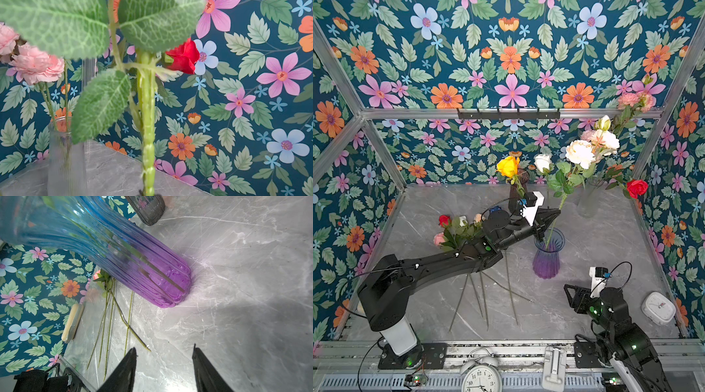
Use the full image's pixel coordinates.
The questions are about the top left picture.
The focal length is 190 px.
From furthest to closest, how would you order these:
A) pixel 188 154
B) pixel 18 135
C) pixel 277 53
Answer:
pixel 188 154 > pixel 18 135 > pixel 277 53

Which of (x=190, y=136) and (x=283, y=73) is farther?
(x=190, y=136)

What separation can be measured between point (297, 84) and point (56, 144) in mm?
545

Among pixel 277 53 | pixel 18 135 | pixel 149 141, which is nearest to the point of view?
pixel 149 141

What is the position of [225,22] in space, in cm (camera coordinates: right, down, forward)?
(16.9, -17.5, 48.3)

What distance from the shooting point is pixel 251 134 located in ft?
1.740

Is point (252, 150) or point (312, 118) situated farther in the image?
point (252, 150)

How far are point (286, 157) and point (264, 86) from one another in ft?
0.602

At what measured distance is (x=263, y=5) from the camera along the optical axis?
0.442 meters

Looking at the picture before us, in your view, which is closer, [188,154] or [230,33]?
[230,33]

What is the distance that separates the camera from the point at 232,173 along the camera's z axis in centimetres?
58.0

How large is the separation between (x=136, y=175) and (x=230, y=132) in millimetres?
294

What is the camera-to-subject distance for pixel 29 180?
0.494 m

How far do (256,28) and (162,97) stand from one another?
0.303m

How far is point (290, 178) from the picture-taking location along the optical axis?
518 millimetres

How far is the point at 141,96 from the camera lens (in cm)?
8.7

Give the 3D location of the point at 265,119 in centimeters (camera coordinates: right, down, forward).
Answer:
(27.8, 5.3, 50.7)

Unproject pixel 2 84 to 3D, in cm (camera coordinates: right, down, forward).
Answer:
(-36.8, -2.9, 44.9)

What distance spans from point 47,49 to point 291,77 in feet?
1.737

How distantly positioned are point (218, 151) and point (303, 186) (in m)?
0.215

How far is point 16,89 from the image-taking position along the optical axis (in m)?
0.481

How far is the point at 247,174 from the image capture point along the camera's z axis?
1.847 feet

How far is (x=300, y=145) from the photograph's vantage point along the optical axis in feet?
1.603
